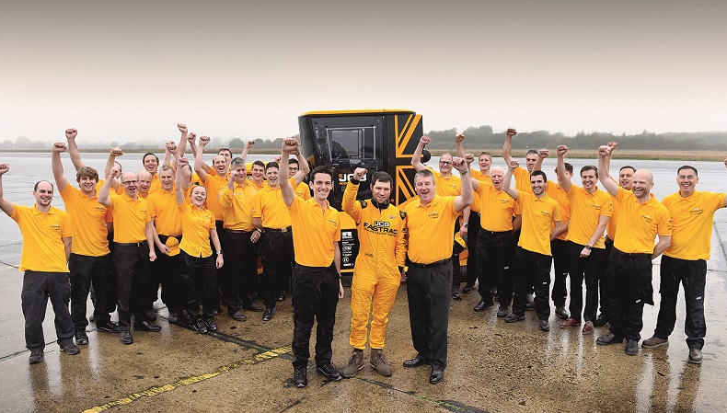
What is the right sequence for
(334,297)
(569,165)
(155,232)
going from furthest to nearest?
(569,165)
(155,232)
(334,297)

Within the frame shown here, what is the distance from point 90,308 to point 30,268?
1.94m

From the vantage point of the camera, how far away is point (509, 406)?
3.73 meters

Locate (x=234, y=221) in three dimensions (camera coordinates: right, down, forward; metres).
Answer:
(-1.64, 0.19, 5.90)

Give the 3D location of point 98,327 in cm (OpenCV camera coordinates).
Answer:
(-298, 137, 526)

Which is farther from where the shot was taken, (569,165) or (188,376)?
(569,165)

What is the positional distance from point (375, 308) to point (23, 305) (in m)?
3.35

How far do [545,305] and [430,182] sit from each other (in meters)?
2.39

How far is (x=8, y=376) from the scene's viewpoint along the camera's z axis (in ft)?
13.7

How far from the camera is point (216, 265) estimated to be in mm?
5720

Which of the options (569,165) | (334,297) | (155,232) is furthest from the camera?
(569,165)

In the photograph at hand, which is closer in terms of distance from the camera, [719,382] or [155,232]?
[719,382]

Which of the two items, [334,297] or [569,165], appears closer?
[334,297]

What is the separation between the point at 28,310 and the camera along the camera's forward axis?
14.5ft

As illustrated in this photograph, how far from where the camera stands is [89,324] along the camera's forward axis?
18.1 ft

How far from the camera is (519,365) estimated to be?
4.48 meters

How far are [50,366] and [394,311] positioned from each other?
372 cm

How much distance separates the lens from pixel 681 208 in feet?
15.3

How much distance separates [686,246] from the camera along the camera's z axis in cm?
460

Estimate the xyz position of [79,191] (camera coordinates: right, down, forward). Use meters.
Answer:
(-2.97, -0.15, 4.88)

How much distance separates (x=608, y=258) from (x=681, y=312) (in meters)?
1.95

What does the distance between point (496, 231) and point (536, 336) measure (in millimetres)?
1389

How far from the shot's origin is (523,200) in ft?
18.4
